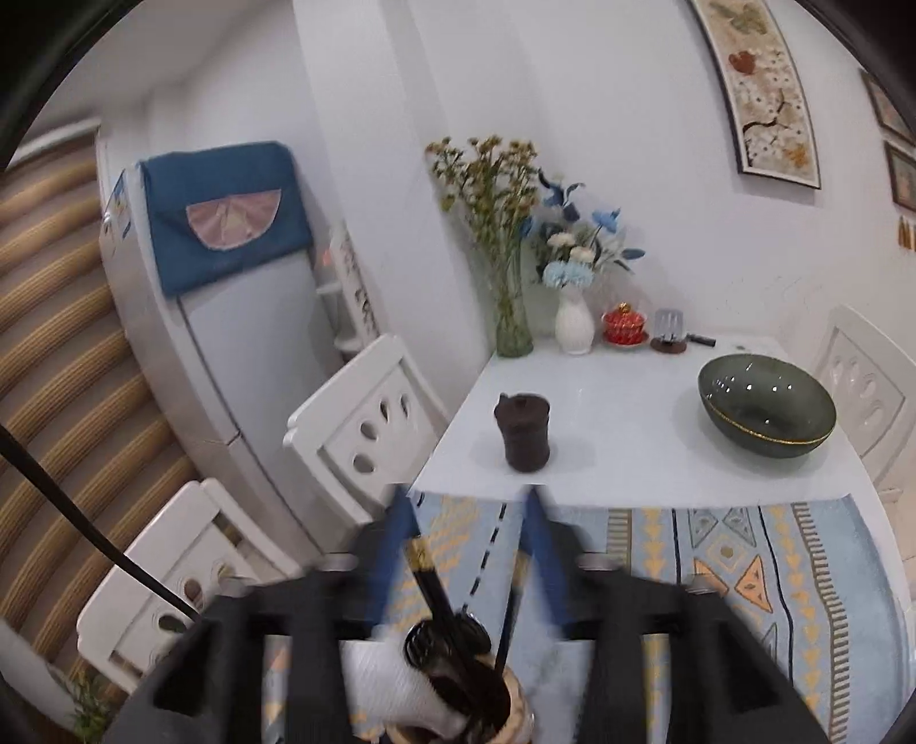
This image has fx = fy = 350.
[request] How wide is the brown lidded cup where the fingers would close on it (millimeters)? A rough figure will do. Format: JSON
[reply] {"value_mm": 65}
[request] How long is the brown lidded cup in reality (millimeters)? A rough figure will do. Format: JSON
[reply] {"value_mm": 117}
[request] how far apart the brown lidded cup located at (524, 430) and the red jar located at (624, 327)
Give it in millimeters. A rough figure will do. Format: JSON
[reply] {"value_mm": 448}
